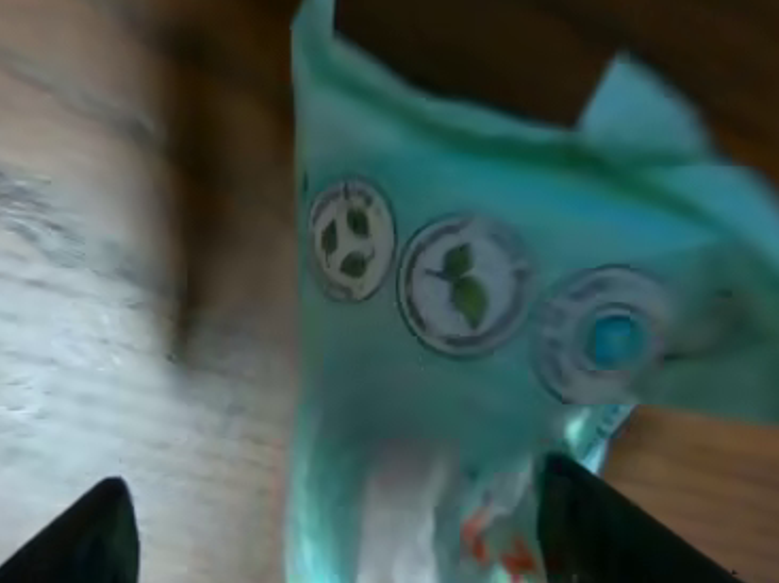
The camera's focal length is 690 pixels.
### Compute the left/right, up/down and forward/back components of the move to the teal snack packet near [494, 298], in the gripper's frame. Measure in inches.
1.1 in to the right, 1.0 in up, 0.8 in forward

